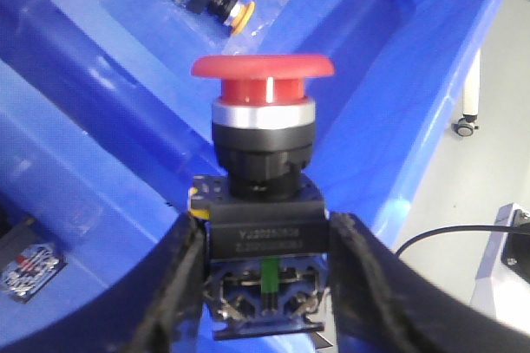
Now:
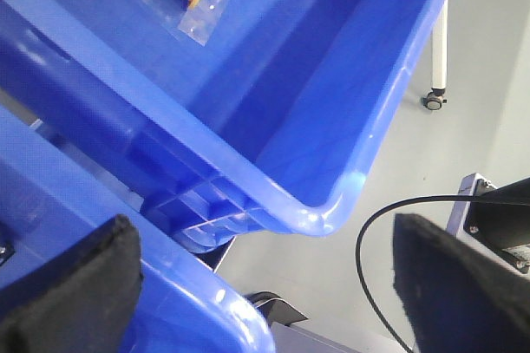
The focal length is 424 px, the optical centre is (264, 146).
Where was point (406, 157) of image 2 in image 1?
[436, 184]
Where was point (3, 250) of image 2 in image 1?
[57, 261]
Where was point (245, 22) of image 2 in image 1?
[284, 47]
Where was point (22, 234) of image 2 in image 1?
[71, 247]
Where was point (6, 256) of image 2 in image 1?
[59, 267]
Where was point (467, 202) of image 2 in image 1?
[505, 233]
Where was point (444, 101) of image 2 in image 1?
[476, 128]
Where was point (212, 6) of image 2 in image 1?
[254, 33]
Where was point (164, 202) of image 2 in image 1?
hidden
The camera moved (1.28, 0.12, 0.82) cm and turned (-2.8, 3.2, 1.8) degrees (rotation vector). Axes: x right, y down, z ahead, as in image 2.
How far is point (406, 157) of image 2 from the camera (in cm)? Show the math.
Match in image 1: (436, 184)
Lens distortion: small
With the camera's turn undone = (436, 184) rotated by (2.8, -3.2, -1.8) degrees = (409, 158)
Disparity in x = 409 − 406 = 3 px, too small to triangulate
Estimated depth ≈ 152.8 cm
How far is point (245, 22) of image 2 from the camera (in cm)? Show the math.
Match in image 1: (284, 47)
Lens distortion: small
With the camera's turn undone = (284, 47) rotated by (2.8, -3.2, -1.8) degrees = (257, 25)
Disparity in x = 257 − 245 = 12 px
Pixels from centre = 257 − 264 = -7 px
Depth = (focal length × move right − pixels from centre × move ahead) / disparity = (424 × 1.28 − (-7) × 0.82) / 12 = (542.72 − (-5.74)) / 12 = 548.46 / 12 = 45.7 cm
